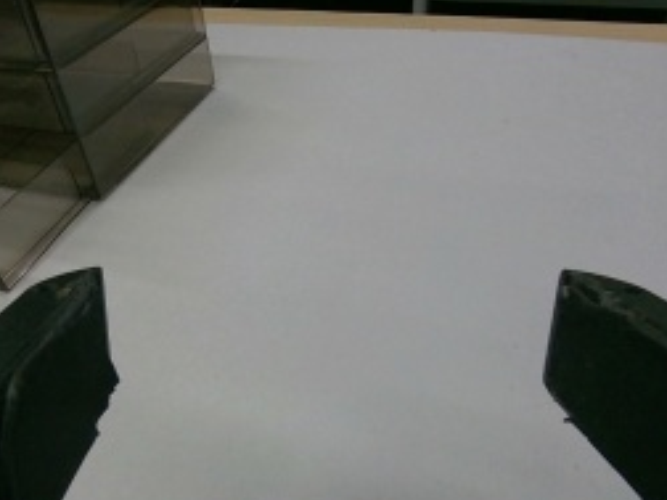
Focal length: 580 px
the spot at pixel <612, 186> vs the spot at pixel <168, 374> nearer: the spot at pixel <168, 374>
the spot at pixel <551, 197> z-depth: 277 millimeters
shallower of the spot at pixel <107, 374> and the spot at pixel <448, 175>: the spot at pixel <107, 374>
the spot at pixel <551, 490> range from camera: 166 millimeters
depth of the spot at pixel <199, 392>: 194 millimeters
